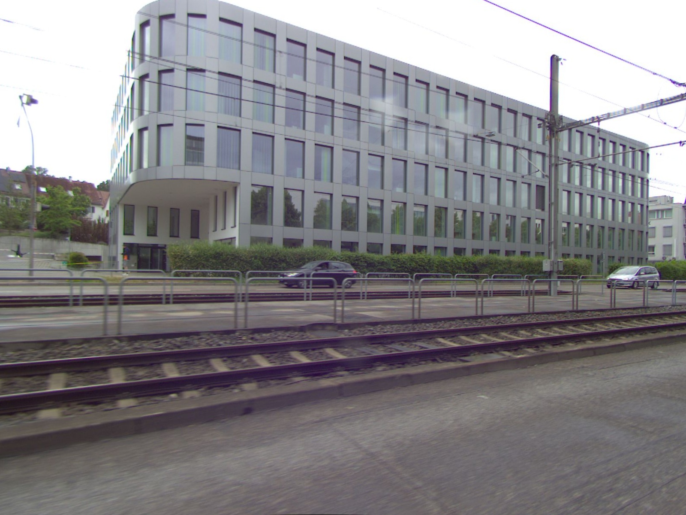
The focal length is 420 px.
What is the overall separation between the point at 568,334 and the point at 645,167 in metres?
67.3

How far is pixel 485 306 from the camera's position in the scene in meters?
12.8

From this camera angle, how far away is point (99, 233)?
203ft

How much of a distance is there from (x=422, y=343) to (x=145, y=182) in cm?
2715

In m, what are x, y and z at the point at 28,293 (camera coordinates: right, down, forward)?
(-9.56, 1.06, 12.35)

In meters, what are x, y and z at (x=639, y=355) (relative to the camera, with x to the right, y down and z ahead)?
(5.02, 1.59, 7.45)

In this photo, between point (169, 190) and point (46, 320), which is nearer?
point (46, 320)

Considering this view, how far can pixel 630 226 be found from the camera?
59.0m

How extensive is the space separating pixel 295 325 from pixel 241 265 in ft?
54.7

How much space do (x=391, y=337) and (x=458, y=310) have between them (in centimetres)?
402

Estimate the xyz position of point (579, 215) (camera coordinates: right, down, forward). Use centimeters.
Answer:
(2804, -478, 5195)

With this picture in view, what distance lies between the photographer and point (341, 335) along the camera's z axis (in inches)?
326

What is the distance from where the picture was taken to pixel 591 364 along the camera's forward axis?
659cm

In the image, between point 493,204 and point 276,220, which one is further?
point 493,204

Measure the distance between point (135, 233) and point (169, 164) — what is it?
15.3 metres

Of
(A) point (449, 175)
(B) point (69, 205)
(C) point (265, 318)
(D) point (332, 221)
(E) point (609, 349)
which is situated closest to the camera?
(E) point (609, 349)

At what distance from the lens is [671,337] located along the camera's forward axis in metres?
8.95

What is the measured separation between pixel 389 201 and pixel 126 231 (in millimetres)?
24978

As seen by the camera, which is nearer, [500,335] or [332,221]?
[500,335]

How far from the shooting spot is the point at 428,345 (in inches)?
318

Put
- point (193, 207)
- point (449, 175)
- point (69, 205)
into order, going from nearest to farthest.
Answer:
point (449, 175) → point (193, 207) → point (69, 205)

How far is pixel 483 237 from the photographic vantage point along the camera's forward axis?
42664 millimetres

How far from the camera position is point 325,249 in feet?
88.4
